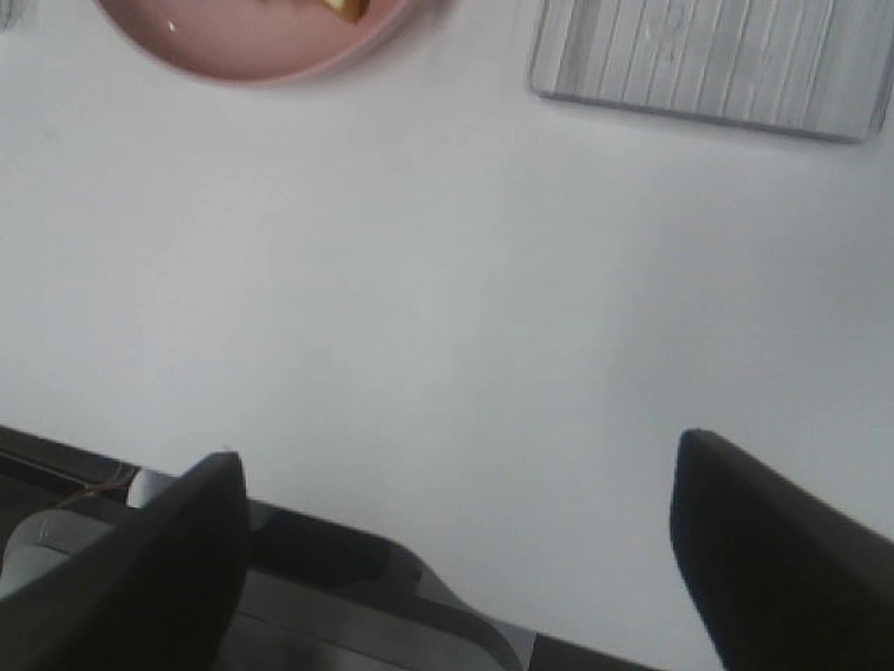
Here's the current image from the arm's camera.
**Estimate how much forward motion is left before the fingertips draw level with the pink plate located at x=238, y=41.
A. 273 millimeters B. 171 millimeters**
A

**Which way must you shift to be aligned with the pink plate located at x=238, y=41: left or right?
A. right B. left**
B

